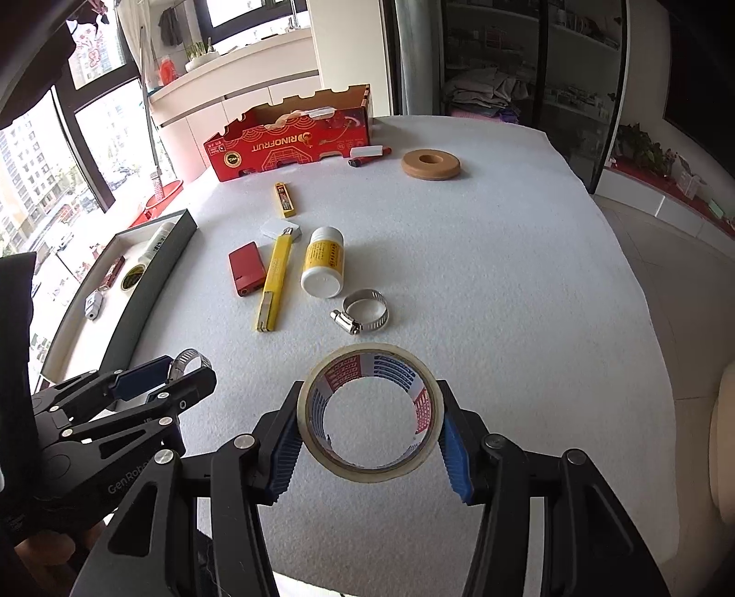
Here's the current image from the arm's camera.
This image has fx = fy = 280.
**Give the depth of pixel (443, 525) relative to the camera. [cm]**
13.3 cm.

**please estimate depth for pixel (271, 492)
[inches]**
2.4 in.

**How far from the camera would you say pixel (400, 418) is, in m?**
0.179 m.

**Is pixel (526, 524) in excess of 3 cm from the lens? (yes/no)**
Yes.

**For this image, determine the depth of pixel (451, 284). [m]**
0.239 m.

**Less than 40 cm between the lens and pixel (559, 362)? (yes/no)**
Yes.

